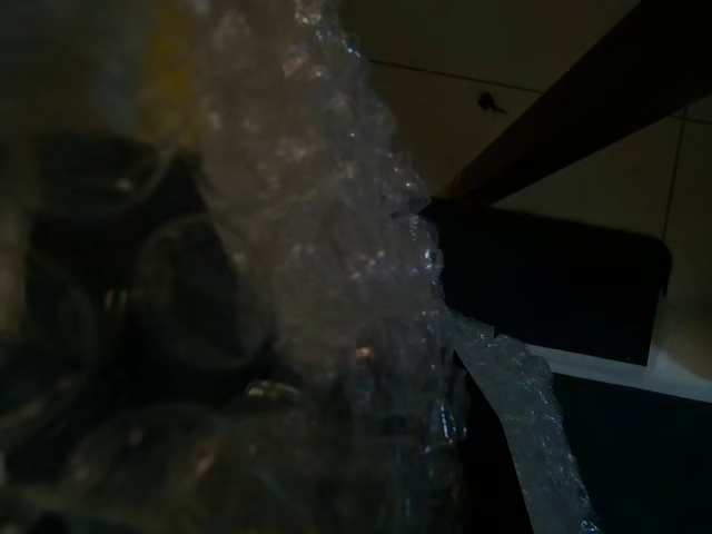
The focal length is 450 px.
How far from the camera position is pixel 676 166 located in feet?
2.055

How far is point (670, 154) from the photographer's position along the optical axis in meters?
0.628

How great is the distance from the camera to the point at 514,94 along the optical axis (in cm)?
61.4

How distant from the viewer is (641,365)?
22.68 inches

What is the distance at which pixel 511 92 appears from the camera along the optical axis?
2.017 ft

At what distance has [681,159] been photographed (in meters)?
0.627

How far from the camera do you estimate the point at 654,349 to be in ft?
1.906

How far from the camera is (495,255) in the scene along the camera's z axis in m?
0.596

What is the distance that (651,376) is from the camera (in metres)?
0.575
